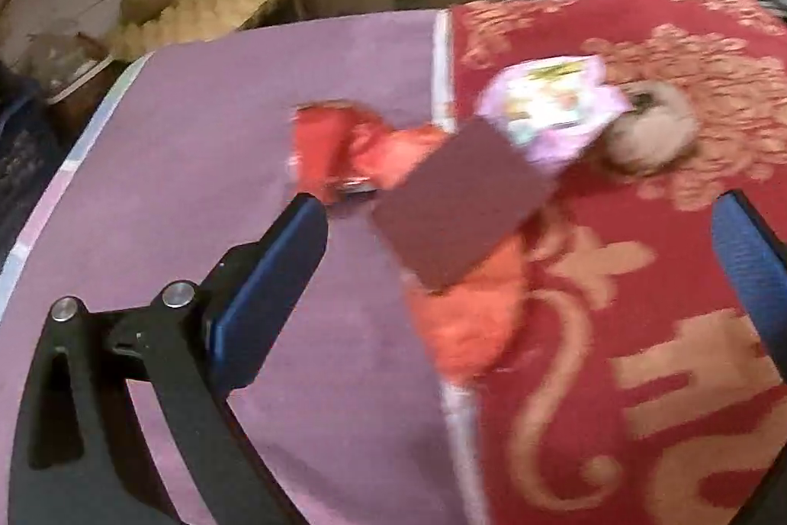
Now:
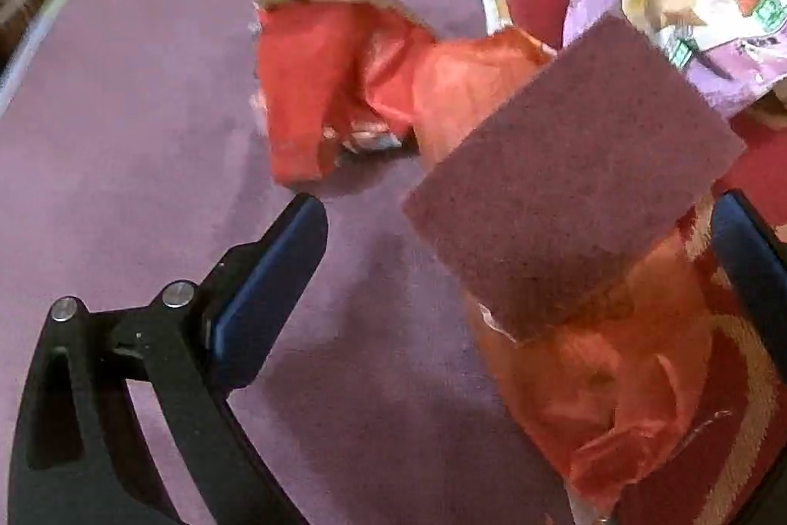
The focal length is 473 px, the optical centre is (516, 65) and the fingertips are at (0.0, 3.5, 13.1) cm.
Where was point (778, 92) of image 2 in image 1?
[614, 159]
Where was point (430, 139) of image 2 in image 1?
[386, 183]
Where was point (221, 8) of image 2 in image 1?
[249, 101]
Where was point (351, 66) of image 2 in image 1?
[342, 143]
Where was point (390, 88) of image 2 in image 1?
[366, 156]
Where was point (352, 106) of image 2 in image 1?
[343, 166]
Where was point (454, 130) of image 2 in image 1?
[398, 178]
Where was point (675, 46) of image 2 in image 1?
[520, 130]
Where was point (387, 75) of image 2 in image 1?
[365, 149]
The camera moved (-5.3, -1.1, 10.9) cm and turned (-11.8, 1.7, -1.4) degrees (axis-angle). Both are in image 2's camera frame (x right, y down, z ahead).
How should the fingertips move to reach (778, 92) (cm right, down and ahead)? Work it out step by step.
Same point in image 1: (614, 159)
Lens distortion: too large to triangulate
Depth ≈ 16.7 cm
Right of the camera ≈ 10.5 cm
Down from the camera ≈ 1.1 cm
Offset = (right, down, depth) - fingertips = (10.5, 1.1, 16.7) - (0.0, 3.5, 13.1) = (10.5, -2.4, 3.6) cm
Between the fingers? no
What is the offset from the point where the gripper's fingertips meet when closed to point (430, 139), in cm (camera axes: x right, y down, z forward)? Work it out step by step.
Same point in image 1: (386, 183)
Lens distortion: too large to triangulate
Depth ≈ 13.9 cm
Right of the camera = (x - centre x) × depth / focal length = (430 - 516) × 13.9 / 473 = -2.5 cm
Down from the camera = (y - centre y) × depth / focal length = (139 - 65) × 13.9 / 473 = 2.2 cm
Offset = (right, down, depth) - fingertips = (-2.5, 2.2, 13.9) - (0.0, 3.5, 13.1) = (-2.5, -1.3, 0.8) cm
Between the fingers? maybe
